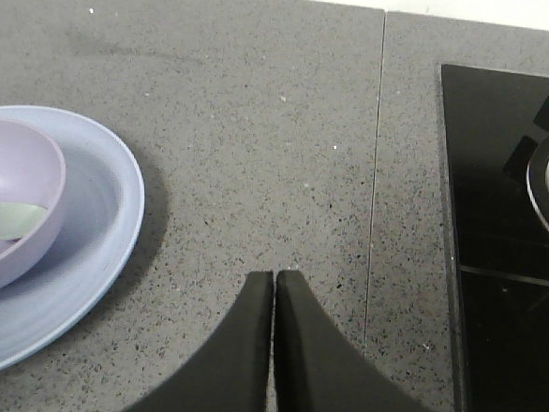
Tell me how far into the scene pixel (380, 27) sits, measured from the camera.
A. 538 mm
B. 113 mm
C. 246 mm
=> A.
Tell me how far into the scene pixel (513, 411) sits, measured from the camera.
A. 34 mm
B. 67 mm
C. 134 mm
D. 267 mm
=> D.
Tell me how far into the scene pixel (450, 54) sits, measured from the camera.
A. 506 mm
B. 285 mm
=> A.
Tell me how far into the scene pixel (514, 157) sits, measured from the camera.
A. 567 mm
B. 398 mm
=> B.
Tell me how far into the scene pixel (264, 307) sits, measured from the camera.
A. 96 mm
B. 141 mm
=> A.
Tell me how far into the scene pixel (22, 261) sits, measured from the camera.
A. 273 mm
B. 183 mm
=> A.
